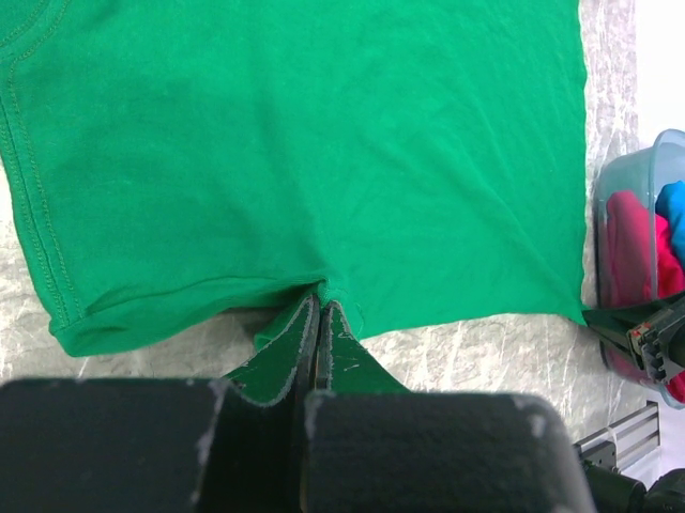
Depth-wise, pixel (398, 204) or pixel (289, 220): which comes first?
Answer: pixel (289, 220)
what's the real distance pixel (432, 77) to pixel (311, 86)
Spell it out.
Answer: fourteen centimetres
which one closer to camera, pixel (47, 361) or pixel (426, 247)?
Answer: pixel (47, 361)
